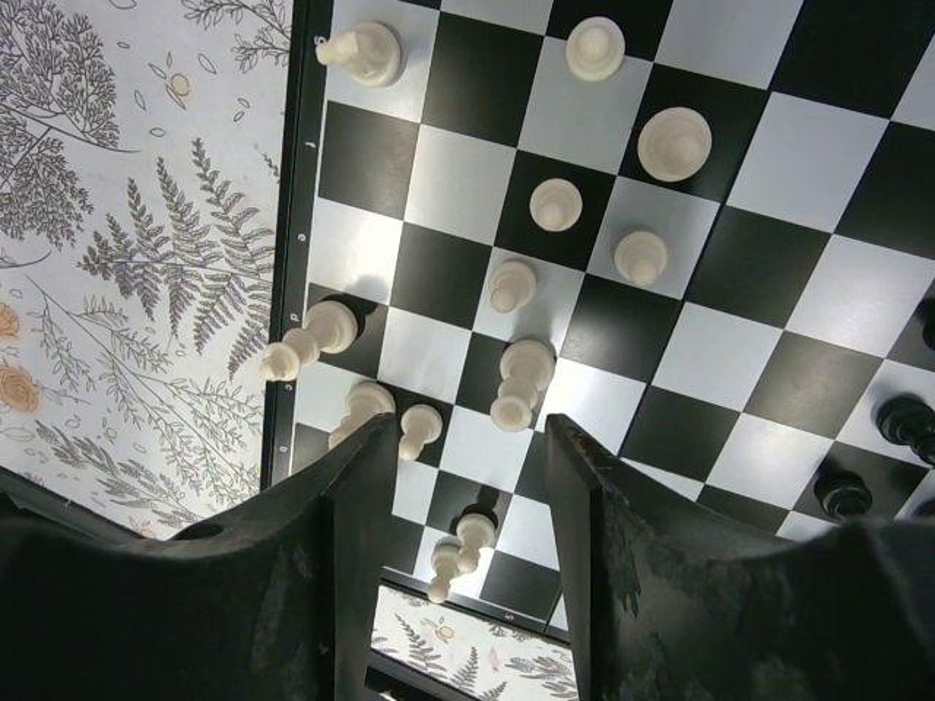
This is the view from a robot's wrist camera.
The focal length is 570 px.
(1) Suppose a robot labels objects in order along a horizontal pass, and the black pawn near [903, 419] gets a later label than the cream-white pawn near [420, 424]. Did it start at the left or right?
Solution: Left
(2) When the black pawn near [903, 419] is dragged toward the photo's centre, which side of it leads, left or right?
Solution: Left
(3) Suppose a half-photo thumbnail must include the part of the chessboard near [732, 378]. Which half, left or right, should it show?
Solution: Right
